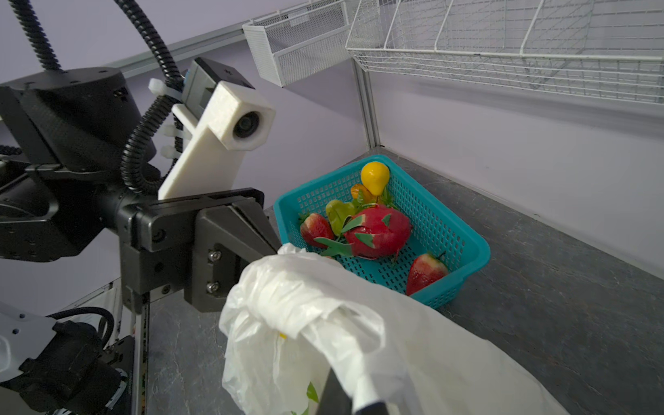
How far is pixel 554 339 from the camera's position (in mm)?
340

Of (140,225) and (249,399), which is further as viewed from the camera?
(140,225)

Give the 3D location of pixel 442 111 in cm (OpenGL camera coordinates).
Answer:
(25.7, 20.9, -61.5)

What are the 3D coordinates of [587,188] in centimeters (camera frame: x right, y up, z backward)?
(41.8, 2.9, -41.6)

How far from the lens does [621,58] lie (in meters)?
0.202

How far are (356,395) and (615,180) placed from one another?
1.735 feet

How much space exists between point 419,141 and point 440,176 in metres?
0.121

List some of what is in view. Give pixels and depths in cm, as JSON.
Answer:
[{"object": "dragon fruit", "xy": [377, 231], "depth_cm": 46.3}]

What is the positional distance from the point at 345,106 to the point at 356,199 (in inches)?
14.52

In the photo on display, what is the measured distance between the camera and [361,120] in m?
0.869

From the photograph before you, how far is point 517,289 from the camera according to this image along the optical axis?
15.87 inches

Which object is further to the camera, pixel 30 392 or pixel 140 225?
pixel 30 392

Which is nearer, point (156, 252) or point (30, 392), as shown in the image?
point (156, 252)

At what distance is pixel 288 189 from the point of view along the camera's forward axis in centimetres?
82.9

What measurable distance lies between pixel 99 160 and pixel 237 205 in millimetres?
96

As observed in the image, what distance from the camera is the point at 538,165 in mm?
472

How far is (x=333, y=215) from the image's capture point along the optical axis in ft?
1.824

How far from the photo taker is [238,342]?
0.127 m
